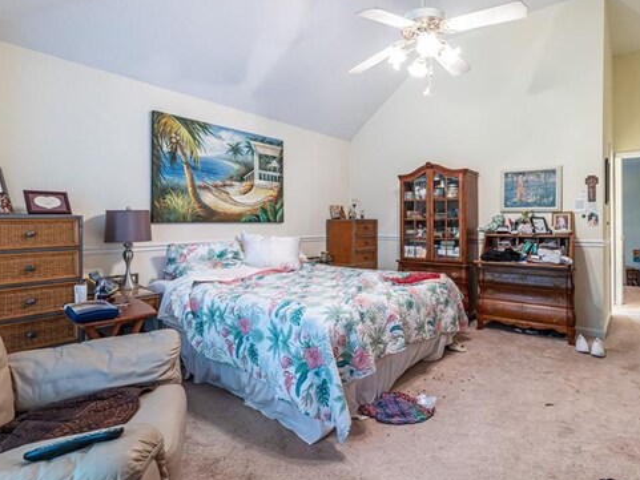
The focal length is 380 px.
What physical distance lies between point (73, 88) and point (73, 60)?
0.21 metres

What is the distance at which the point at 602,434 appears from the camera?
2004 mm

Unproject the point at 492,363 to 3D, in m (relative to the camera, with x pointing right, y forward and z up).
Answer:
(1.44, 3.05, -1.02)

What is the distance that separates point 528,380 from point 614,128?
4080 mm

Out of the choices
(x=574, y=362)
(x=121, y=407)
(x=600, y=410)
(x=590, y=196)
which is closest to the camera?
(x=121, y=407)

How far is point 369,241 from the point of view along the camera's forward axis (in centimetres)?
518

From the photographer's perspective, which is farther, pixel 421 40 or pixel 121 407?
pixel 421 40

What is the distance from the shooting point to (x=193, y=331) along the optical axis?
272cm

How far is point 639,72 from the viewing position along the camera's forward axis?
461cm

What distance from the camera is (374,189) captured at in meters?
5.42

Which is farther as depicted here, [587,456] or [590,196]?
[590,196]

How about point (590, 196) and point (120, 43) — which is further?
point (590, 196)

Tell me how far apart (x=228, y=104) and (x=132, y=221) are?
68.7 inches

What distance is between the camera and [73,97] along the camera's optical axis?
307 centimetres

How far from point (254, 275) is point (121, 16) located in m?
2.22

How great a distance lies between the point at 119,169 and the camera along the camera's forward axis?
3320mm

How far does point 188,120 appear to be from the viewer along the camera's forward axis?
3.75m

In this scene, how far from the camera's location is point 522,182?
163 inches

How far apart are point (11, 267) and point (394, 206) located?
4.13 meters

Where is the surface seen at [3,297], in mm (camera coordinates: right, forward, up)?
(-1849, 2316, -334)

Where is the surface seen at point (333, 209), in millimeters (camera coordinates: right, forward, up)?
(200, 5294, 435)

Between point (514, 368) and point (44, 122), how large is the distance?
4087mm

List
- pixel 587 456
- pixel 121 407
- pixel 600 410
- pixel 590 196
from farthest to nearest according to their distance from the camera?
pixel 590 196, pixel 600 410, pixel 587 456, pixel 121 407
